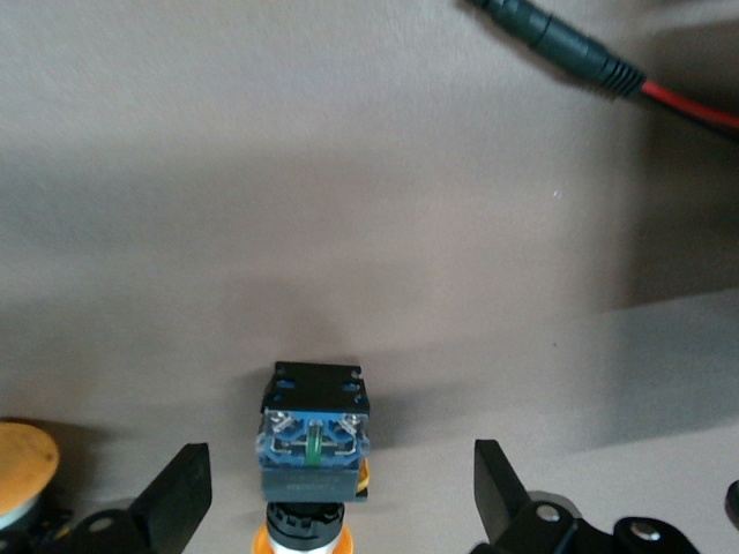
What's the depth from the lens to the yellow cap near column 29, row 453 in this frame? 0.149 metres
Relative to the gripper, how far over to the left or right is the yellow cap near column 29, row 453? 0.105 metres left
